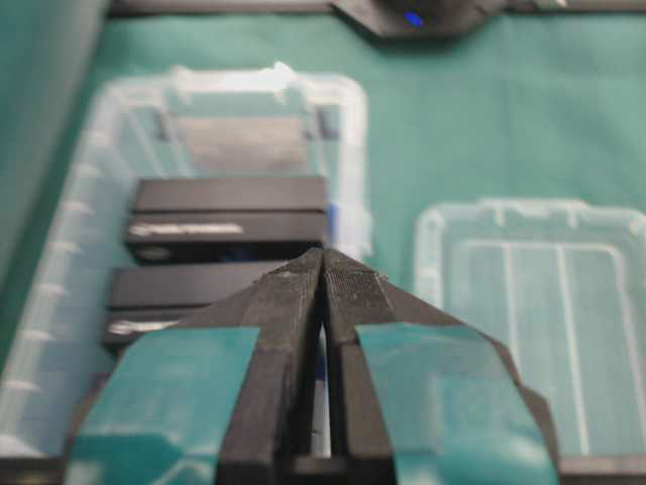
Can you tell me which is farther away, the spot at x=217, y=273 or the small blue light seen at x=413, y=16? -> small blue light seen at x=413, y=16
Let me know the depth of the spot at x=44, y=33. Report lengths in inches. Number only. -> 24.8
what is distance of the spot at x=400, y=44 to the camera
Report lengths in inches. Number only. -> 27.3
